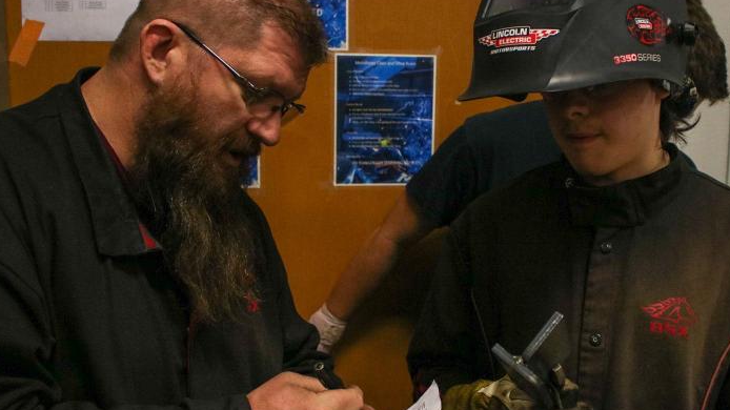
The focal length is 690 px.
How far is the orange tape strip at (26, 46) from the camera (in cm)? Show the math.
Edge pixels: (35, 20), (15, 64)
True size ≈ 13.1 cm
Size in the image = √((35 - 15)² + (64 - 20)²) = 48 px
Depth = focal length × true size / size in the image = 690 × 13.1 / 48 = 188.3 cm
